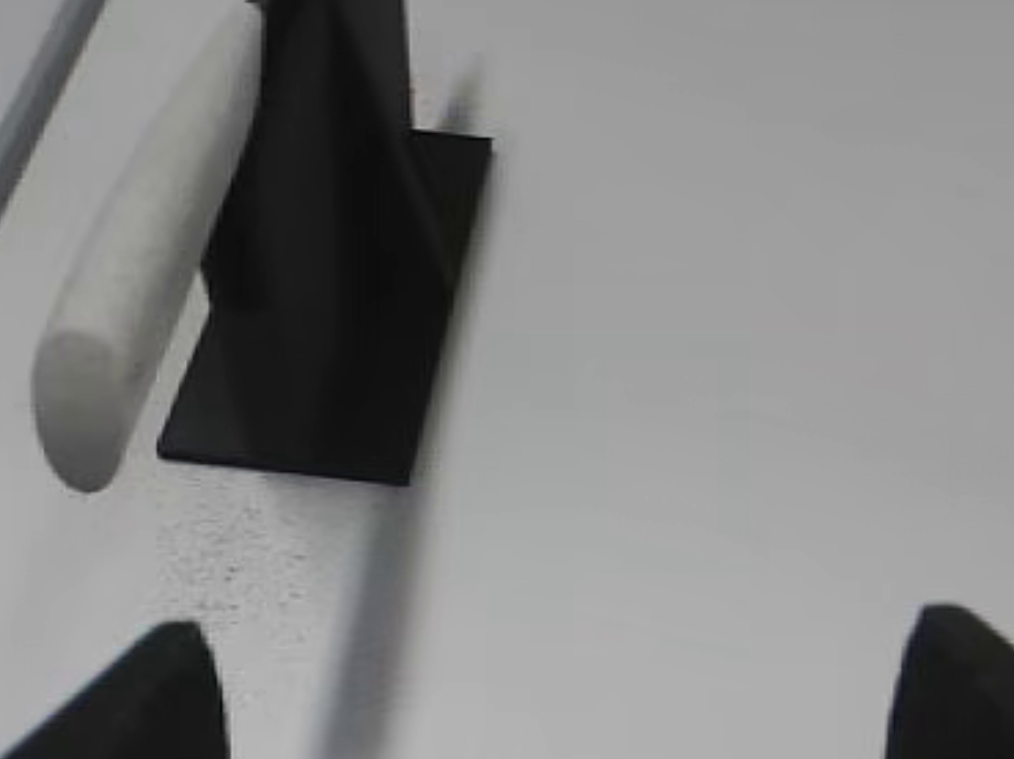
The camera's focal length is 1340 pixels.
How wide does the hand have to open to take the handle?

0.022 m.

